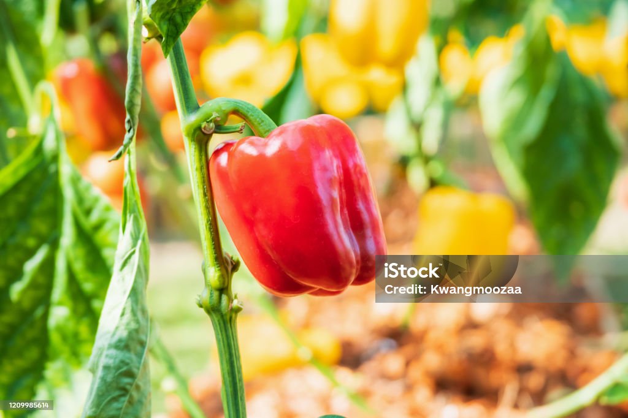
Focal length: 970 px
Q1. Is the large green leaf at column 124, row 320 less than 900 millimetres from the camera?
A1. Yes.

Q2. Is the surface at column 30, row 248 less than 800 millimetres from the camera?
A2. Yes.

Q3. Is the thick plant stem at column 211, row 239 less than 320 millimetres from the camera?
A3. No.

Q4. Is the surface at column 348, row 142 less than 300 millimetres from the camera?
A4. No.

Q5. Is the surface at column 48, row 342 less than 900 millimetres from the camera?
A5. Yes.

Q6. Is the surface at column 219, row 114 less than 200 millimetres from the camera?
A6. No.

